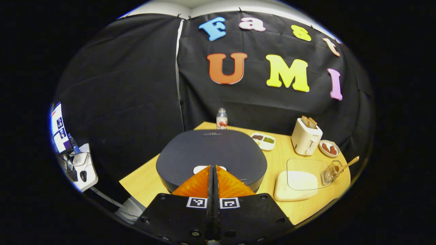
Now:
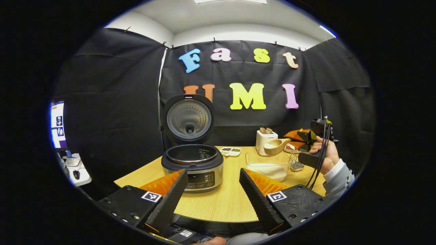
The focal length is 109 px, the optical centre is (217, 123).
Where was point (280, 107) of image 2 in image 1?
[324, 94]
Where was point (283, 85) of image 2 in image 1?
[328, 70]
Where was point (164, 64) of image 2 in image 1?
[181, 34]
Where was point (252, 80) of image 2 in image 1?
[294, 56]
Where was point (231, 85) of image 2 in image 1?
[267, 56]
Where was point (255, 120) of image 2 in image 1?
[296, 103]
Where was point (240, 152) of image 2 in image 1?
[274, 145]
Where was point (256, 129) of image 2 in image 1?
[296, 115]
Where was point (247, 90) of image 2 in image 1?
[288, 65]
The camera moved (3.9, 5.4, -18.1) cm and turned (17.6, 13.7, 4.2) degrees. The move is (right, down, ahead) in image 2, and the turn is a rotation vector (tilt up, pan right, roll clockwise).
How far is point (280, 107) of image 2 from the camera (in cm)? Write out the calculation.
In image 1: (324, 94)
Lens distortion: too large to triangulate
Depth by eye ≈ 87.9 cm
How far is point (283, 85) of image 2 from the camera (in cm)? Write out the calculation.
In image 1: (328, 70)
Lens distortion: too large to triangulate
Depth by eye ≈ 84.1 cm
